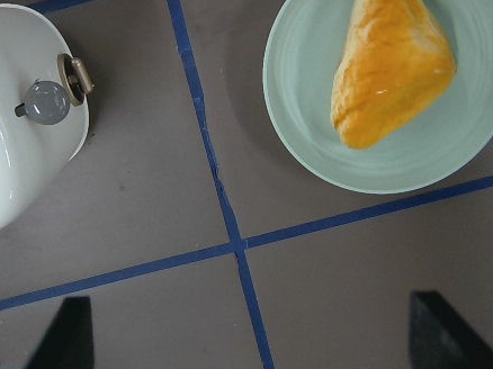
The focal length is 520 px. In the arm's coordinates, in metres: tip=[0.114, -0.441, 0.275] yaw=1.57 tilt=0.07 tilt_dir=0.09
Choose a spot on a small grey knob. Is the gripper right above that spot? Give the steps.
Small grey knob: at (46, 104)
Where the gripper would land: (221, 131)
Offset right in the picture ≈ -0.098 m
Offset up in the picture ≈ 0.046 m
Picture right, in the arm's axes = (cos(yaw), sin(yaw)) = (cos(1.57), sin(1.57)) = (0.001, 1.000)
Picture up, in the arm's axes = (-sin(yaw), cos(yaw)) = (-1.000, 0.001)
Move = offset right × picture right + offset up × picture up = -0.098 × (0.001, 1.000) + 0.046 × (-1.000, 0.001) = (-0.046, -0.098) m
Goal = tip + move = (0.114, -0.441) + (-0.046, -0.098) = (0.068, -0.539) m
Distance to move = √((-0.046)² + (-0.098)²) = 0.108 m
Lined up (within 0.02 m)? 0.108 ≥ 0.02, so no
